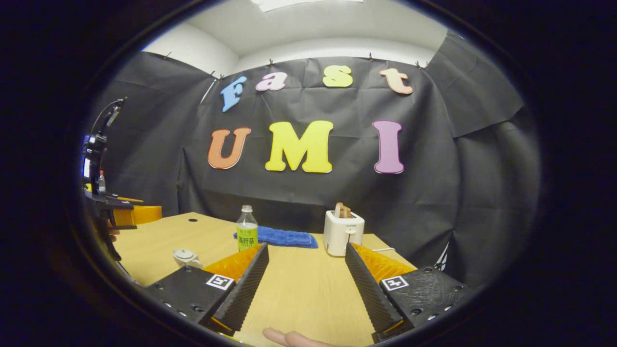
**Question:** What's the distance to the bottle near (x=247, y=228) from the camera position?
**Answer:** The distance from the camera to the bottle near (x=247, y=228) is 388 mm.

**Question:** distance from camera to the spot at pixel (x=210, y=253)?
**Answer:** Measured from the camera, the spot at pixel (x=210, y=253) is 406 mm away.

**Question:** Along the viewing direction, how far away is the spot at pixel (x=373, y=126)?
**Answer:** As far as I can tell, the spot at pixel (x=373, y=126) is 723 mm from the camera.

**Question:** Report the depth value at the spot at pixel (x=335, y=229).
**Answer:** The depth of the spot at pixel (x=335, y=229) is 507 mm.

**Question:** Which of the two, the spot at pixel (x=414, y=193) or the spot at pixel (x=327, y=268), is further from the camera?
**Answer:** Of the spot at pixel (x=414, y=193) and the spot at pixel (x=327, y=268), the one farther from the camera is the spot at pixel (x=414, y=193).

**Question:** Which lies at the greater depth: the spot at pixel (x=396, y=174) or the spot at pixel (x=209, y=113)?
**Answer:** Between the spot at pixel (x=396, y=174) and the spot at pixel (x=209, y=113), the object deeper in the scene is the spot at pixel (x=209, y=113).

